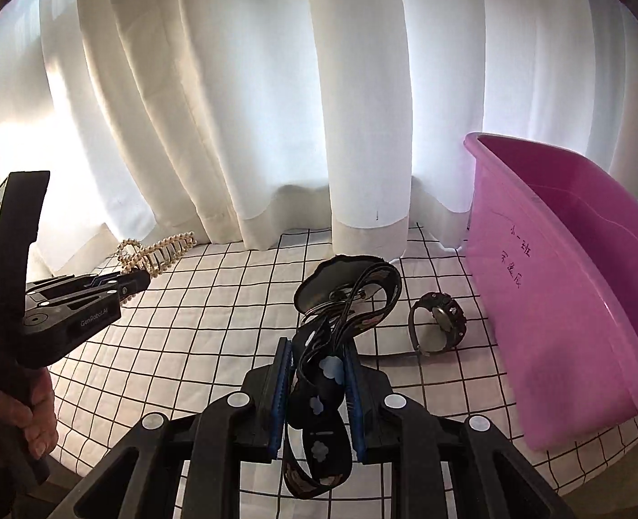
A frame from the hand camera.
In camera coordinates, the point at (x=541, y=225) has a depth of 154mm.
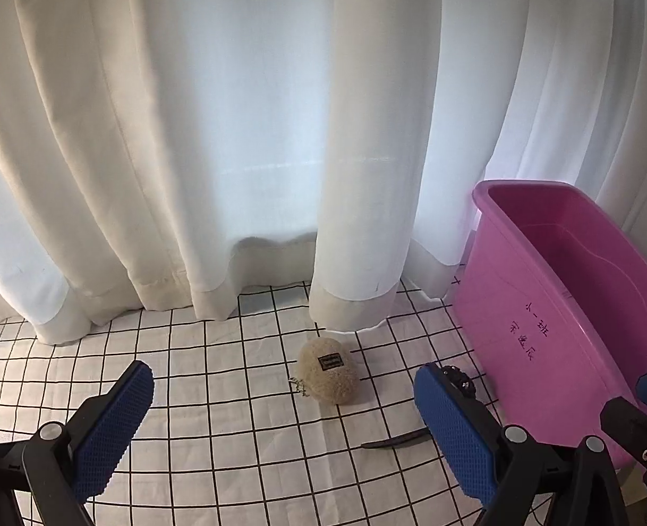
In camera coordinates, the point at (x=256, y=510) has a depth of 242mm.
